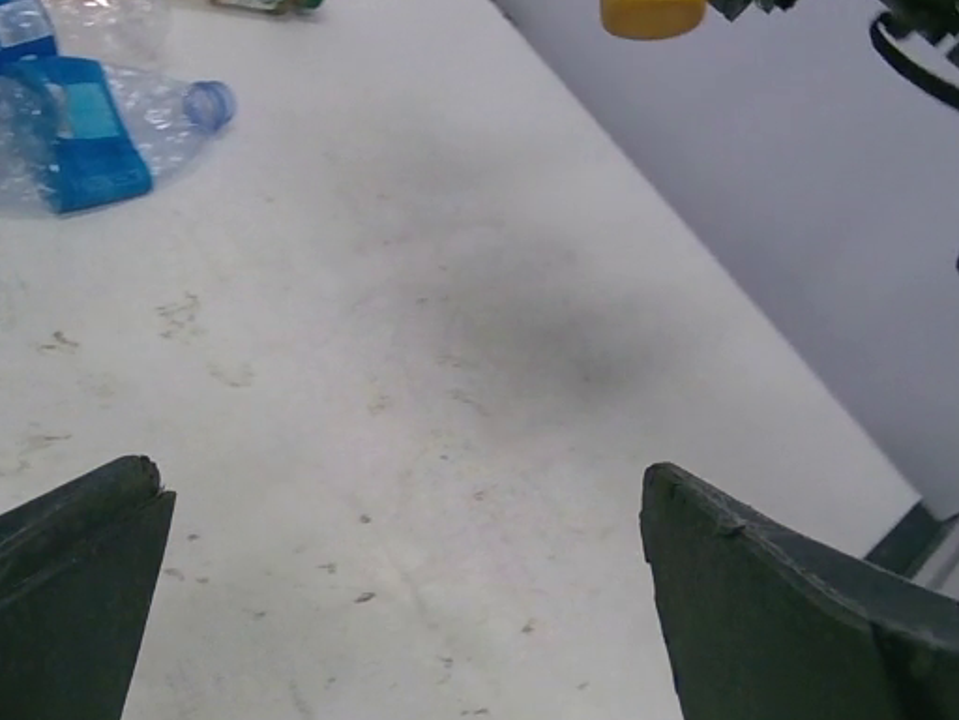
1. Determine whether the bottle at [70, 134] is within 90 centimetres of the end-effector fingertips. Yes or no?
Yes
